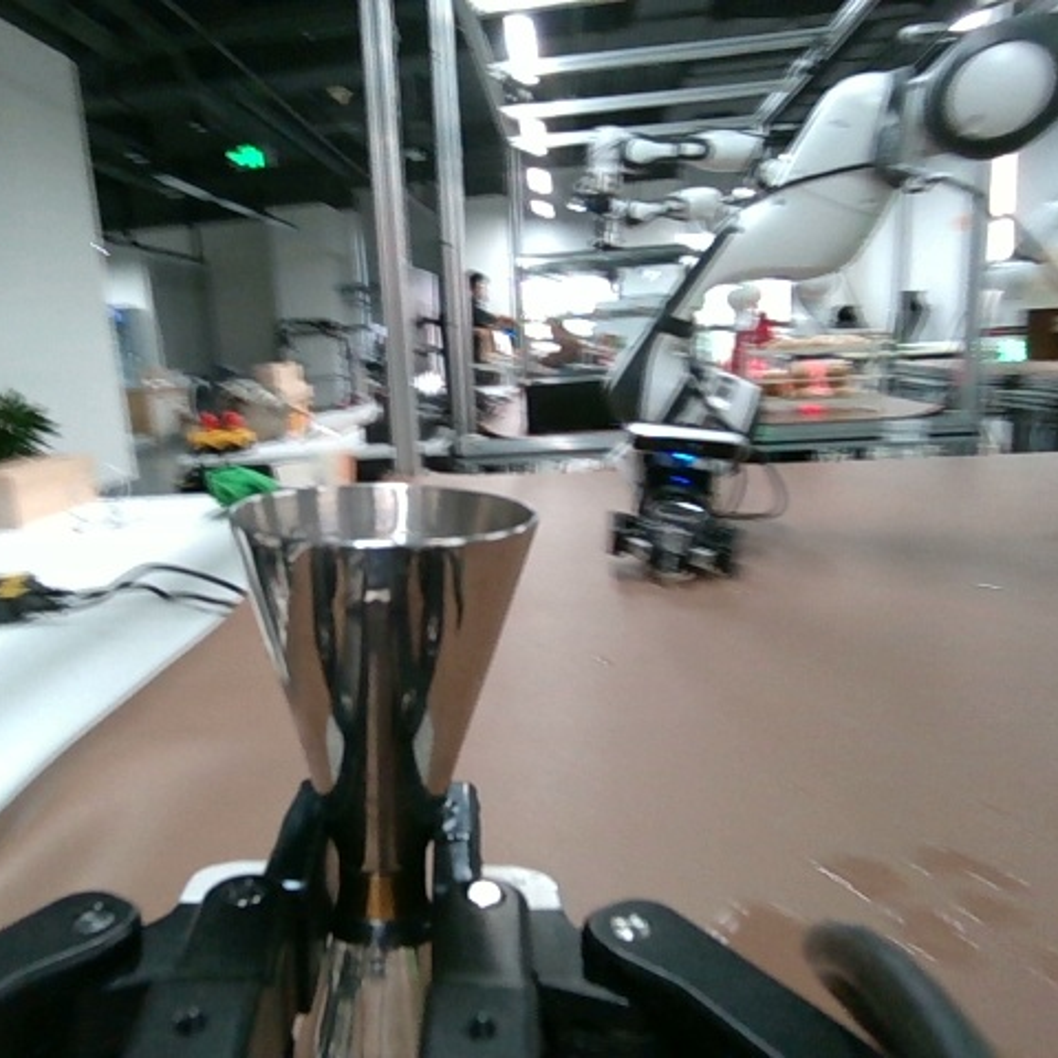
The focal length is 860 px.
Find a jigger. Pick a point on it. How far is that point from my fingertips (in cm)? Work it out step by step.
Where the fingertips would meet: pixel (385, 861), depth ~ 16.4 cm
Jigger: pixel (380, 583), depth ~ 10.9 cm
Forward = object depth - fingertip depth = 10.9 - 16.4 = -5.5 cm
Right of the fingertips ~ 0.3 cm
Down from the fingertips ~ -5.7 cm
Total distance = sqrt(forward**2 + right**2 + down**2) = sqrt((-5.5)**2 + 0.3**2 + (-5.7)**2) = 7.9 cm
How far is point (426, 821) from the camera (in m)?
0.131
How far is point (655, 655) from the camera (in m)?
0.634
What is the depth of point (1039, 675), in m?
0.550
